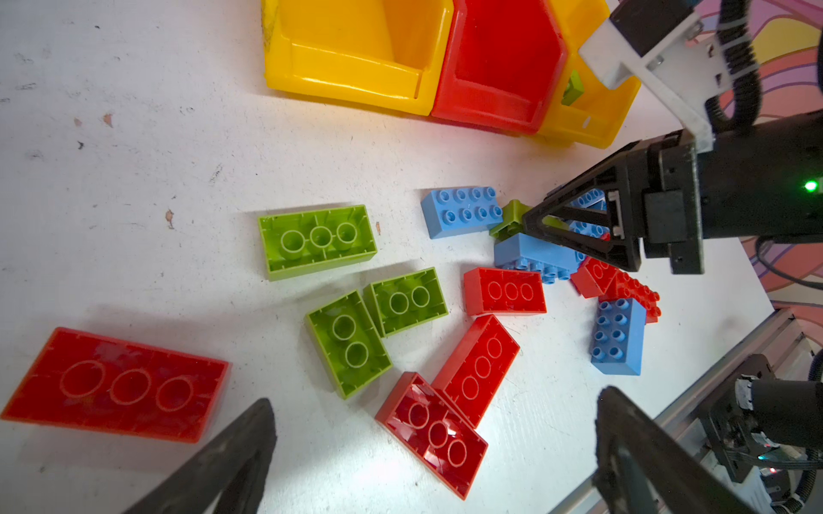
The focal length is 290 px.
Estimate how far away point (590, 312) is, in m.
0.288
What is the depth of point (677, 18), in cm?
14.7
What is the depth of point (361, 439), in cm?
17.0
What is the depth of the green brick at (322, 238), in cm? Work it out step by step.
Real span ~ 6.3 cm
Endpoints: (264, 249), (371, 229)
Apparent span = sqrt((371 - 264)**2 + (249 - 229)**2) = 109 px
Distance from the camera = focal length * real span / apparent span = 290 * 6.3 / 109 = 16.8 cm
